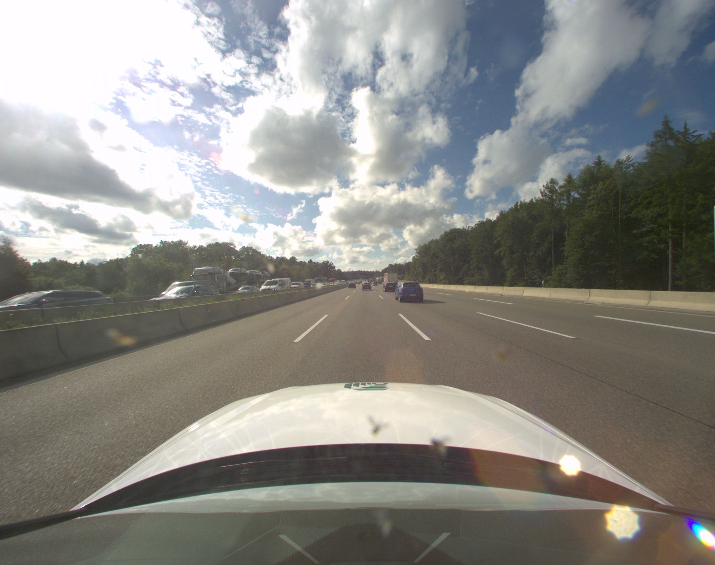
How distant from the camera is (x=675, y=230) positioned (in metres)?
35.7

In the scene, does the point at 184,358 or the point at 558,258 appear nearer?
the point at 184,358

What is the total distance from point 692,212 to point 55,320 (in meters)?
54.8

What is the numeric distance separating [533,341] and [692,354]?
8.46 ft

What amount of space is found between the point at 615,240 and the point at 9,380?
67.7m

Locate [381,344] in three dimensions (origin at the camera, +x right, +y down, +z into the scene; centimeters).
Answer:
(46, 153, 657)

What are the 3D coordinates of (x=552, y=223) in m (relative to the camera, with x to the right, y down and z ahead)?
(40.76, -12.02, 57.24)

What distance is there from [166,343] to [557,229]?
70337mm

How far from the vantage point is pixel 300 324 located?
32.4ft

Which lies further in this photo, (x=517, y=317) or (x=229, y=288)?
(x=229, y=288)

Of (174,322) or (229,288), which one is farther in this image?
(229,288)

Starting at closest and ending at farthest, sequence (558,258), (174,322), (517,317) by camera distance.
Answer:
(174,322) < (517,317) < (558,258)

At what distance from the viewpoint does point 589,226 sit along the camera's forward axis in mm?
45815

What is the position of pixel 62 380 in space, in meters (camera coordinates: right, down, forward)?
(-5.03, 1.64, 4.49)

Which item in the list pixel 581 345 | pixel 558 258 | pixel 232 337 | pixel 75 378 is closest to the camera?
pixel 75 378

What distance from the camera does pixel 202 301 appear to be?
11.1m

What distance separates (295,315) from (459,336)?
26.6 feet

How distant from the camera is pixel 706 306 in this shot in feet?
36.4

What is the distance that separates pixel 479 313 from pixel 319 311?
26.3 feet

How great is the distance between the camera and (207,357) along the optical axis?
5786mm

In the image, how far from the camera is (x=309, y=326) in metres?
9.49

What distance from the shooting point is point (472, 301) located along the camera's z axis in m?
19.7

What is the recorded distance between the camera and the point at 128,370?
4.90 metres
